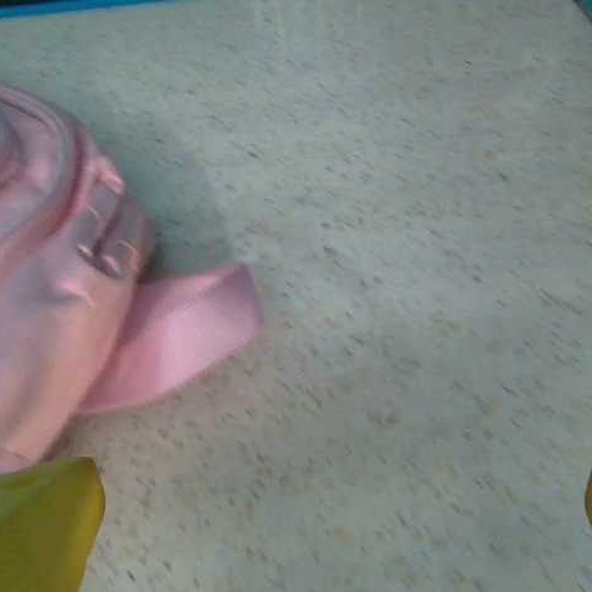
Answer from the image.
Operator: Is the student bag near (24,286) on the left or right of the gripper as seen in the photo?
Robot: left
Operator: Please report the distance between the fingertips and the pink strap near (179,335). In centimeters, please. Just the number.
Robot: 11.0
